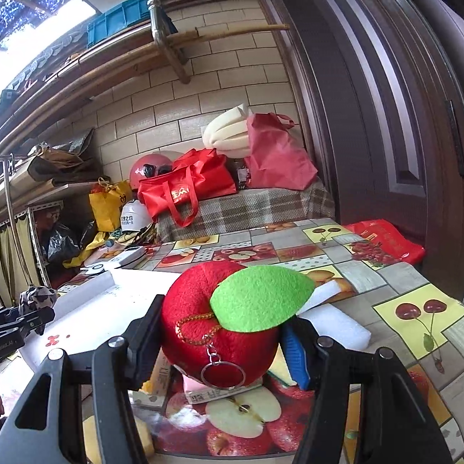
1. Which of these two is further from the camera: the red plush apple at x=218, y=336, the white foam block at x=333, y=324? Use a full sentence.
As for the red plush apple at x=218, y=336 and the white foam block at x=333, y=324, the farther away is the white foam block.
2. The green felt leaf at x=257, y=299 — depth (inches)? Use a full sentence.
Looking through the camera, the green felt leaf at x=257, y=299 is about 3.4 inches away.
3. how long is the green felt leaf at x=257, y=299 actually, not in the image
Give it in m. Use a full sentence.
The overall length of the green felt leaf at x=257, y=299 works out to 0.042 meters.
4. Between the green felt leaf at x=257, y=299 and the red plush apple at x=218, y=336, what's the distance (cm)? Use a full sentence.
The distance of the green felt leaf at x=257, y=299 from the red plush apple at x=218, y=336 is about 2.3 centimeters.
